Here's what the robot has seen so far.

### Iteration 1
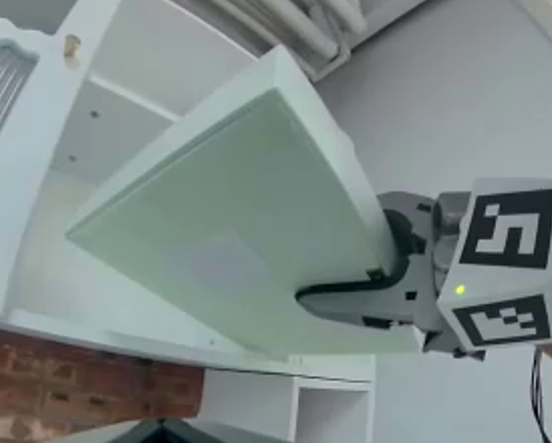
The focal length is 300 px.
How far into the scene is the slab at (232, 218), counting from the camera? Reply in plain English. Estimated at 8.1 inches.
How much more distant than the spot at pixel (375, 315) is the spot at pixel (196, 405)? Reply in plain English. That's about 15.1 inches.
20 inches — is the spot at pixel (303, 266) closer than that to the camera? Yes.

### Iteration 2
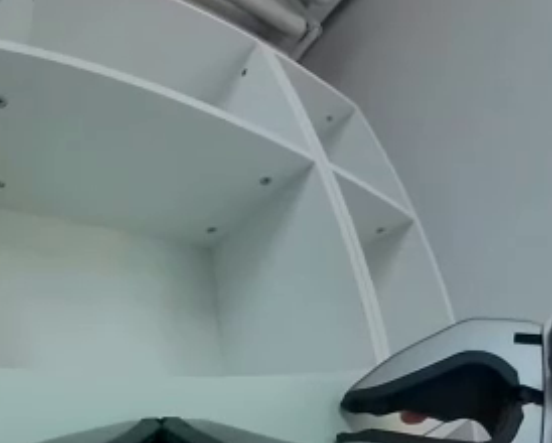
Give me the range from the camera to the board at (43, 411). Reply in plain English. 2.9 inches from the camera.
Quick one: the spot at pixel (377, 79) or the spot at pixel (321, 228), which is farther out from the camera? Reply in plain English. the spot at pixel (377, 79)
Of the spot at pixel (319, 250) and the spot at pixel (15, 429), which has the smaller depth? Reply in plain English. It looks like the spot at pixel (15, 429) is nearer.
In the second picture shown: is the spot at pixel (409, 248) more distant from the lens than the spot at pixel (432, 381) Yes.
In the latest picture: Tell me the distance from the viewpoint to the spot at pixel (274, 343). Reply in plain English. 14.4 inches.
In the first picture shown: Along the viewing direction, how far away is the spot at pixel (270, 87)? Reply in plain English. That's 5.5 inches.
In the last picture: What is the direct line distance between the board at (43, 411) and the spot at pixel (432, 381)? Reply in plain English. Just about 7.3 inches.
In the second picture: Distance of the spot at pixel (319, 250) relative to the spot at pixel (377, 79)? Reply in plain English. 41.4 inches
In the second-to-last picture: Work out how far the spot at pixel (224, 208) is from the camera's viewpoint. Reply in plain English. The camera is 7.8 inches from the spot at pixel (224, 208).
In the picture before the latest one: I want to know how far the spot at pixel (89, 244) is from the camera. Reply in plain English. Around 9.8 inches.
